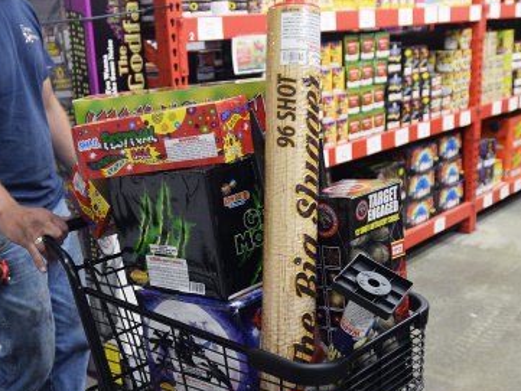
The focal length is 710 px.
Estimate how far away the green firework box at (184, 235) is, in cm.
125.7
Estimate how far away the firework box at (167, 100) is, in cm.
143.8
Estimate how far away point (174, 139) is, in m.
1.229
